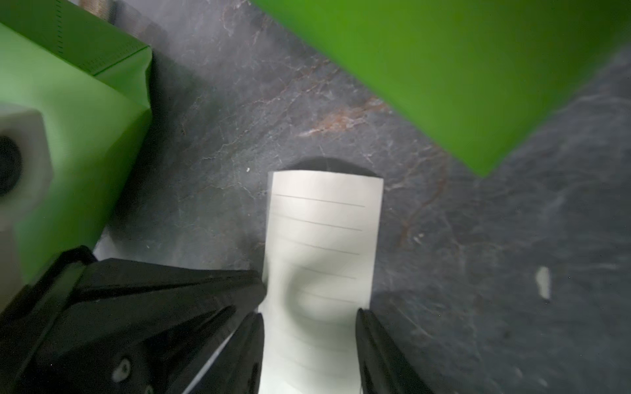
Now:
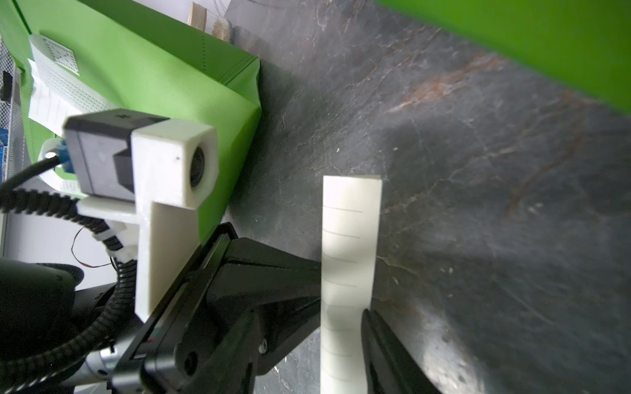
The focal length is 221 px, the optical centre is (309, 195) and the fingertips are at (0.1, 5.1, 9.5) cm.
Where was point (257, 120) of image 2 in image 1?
[147, 123]
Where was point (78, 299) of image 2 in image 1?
out of view
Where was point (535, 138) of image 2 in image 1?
[417, 177]
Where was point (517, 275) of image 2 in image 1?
[408, 297]
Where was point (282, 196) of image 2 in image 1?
[182, 217]
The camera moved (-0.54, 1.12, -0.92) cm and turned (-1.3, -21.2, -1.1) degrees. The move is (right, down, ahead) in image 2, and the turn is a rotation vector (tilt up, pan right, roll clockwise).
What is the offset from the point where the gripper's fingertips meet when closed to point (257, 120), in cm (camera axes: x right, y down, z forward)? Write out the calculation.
Same point in image 1: (147, 123)
Lens distortion: small
Corrected for the turn = (147, 123) rotated by (1.3, 21.2, 1.1) degrees = (250, 128)
Parallax in y = 128 - 120 = 8 px, too small to triangulate
Estimated depth ≈ 22.4 cm
Right of the camera ≈ -5.2 cm
Down from the camera ≈ -7.2 cm
Offset = (right, down, depth) - fingertips = (-5.2, -7.2, 22.4) - (0.1, 5.1, 9.5) = (-5.3, -12.3, 12.9) cm
Between the fingers? no
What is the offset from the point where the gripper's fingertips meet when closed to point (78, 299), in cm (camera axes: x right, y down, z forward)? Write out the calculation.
Same point in image 1: out of view, so can't triangulate
Estimated depth ≈ 14.2 cm
Right of the camera ≈ -14.9 cm
Down from the camera ≈ 6.2 cm
Offset = (right, down, depth) - fingertips = (-14.9, 6.2, 14.2) - (0.1, 5.1, 9.5) = (-15.0, 1.1, 4.7) cm
Between the fingers? no
